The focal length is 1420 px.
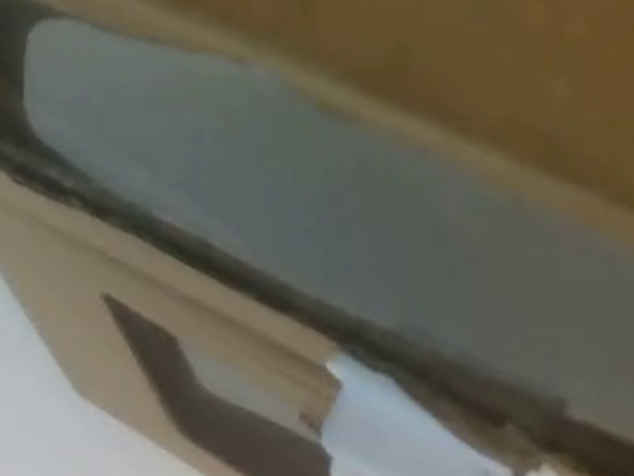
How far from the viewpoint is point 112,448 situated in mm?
437

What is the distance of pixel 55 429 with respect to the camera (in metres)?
0.444

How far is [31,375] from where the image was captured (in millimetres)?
454

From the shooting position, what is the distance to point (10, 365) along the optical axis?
458mm

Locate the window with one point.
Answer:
(266, 157)
